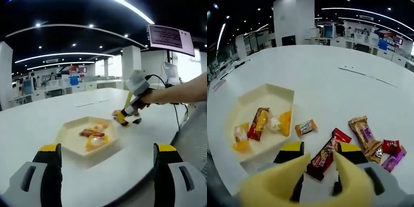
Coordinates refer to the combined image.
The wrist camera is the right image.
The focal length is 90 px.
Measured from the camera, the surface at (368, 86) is 25.8 centimetres away.
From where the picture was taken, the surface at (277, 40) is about 249.5 centimetres away.
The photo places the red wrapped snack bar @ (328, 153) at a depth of 12.3 centimetres.
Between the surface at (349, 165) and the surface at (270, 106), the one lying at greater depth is the surface at (270, 106).
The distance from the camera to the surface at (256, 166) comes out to 11.8 centimetres.
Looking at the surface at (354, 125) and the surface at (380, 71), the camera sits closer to the surface at (354, 125).
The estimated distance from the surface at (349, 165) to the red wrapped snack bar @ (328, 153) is 6.8 centimetres.
